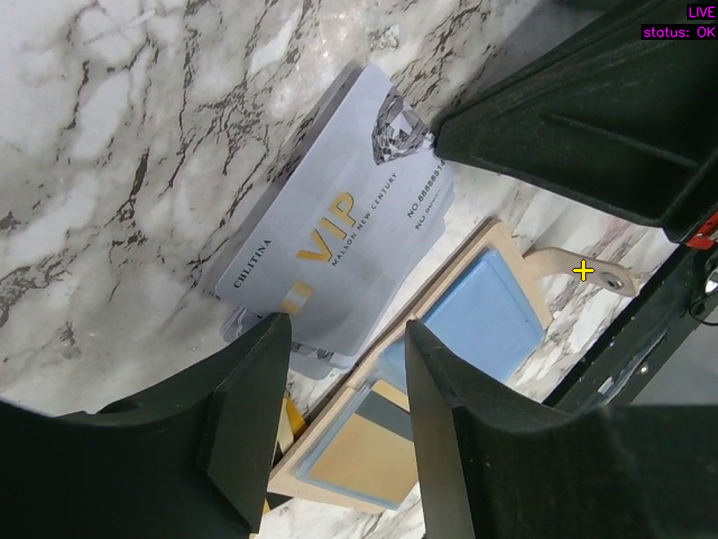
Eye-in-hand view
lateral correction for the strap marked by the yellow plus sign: right
